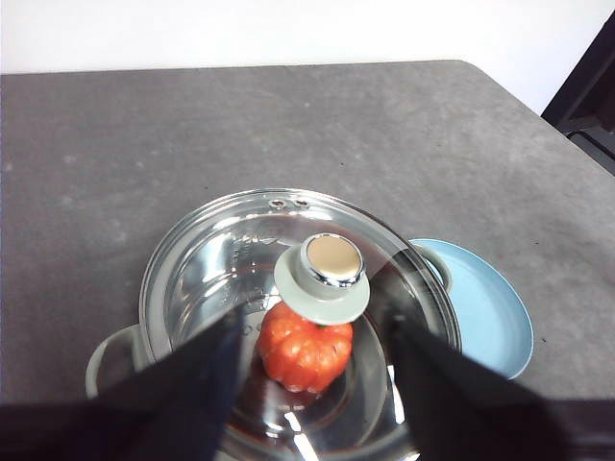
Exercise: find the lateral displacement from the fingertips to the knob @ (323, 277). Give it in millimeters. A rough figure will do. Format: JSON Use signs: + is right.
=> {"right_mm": 6}
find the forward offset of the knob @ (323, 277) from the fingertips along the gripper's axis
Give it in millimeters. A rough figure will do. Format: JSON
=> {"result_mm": 139}
